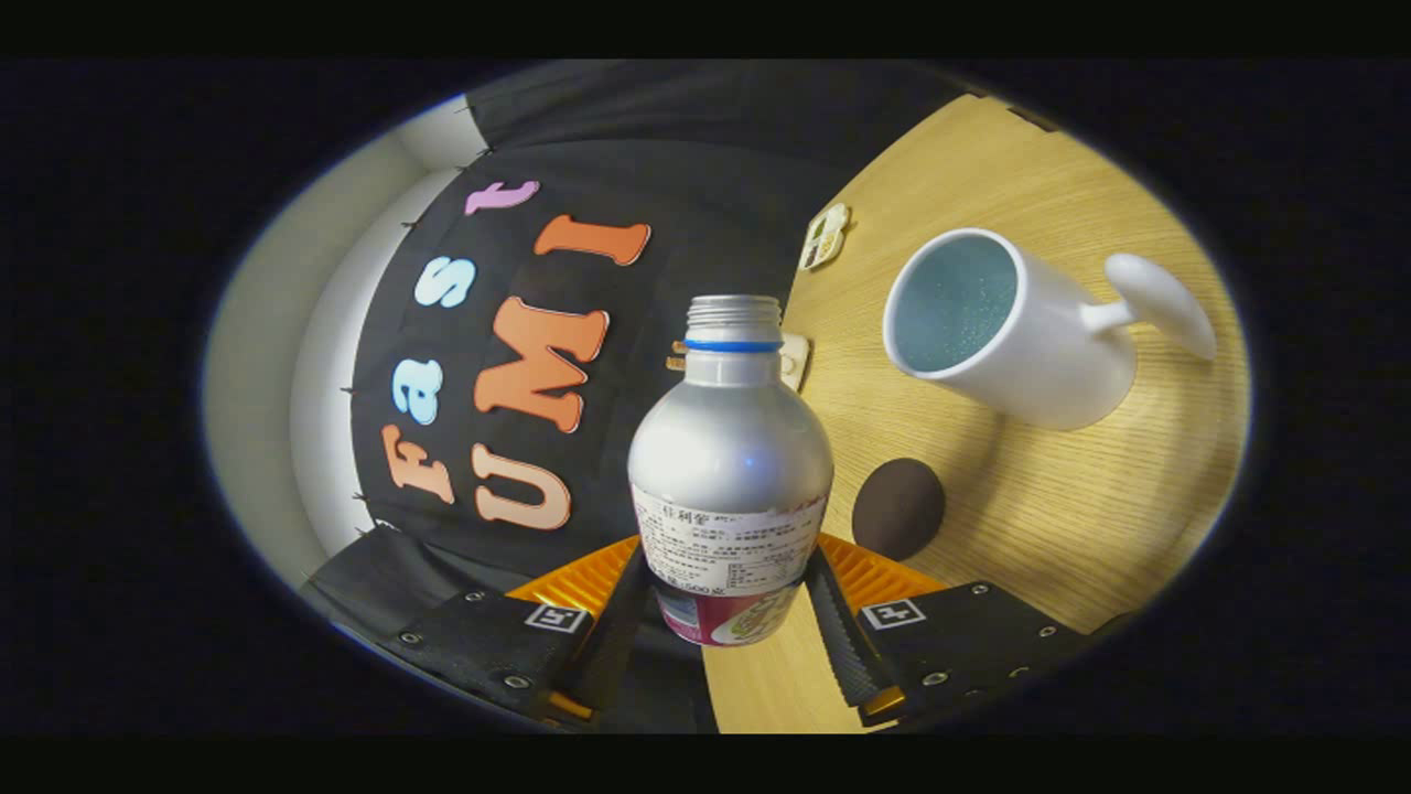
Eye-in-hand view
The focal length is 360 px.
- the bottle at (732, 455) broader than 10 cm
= no
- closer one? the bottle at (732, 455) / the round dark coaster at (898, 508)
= bottle
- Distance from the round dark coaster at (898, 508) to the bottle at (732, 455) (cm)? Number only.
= 21.9
